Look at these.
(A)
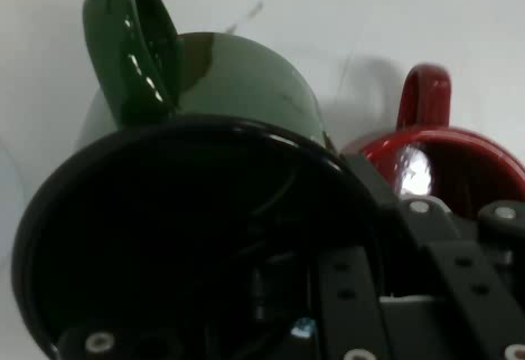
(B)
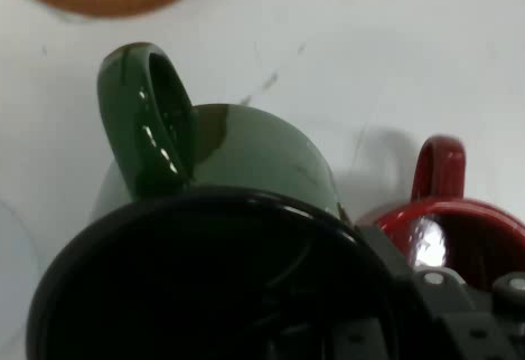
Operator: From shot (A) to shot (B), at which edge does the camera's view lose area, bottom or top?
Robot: bottom
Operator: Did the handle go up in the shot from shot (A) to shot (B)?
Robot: no
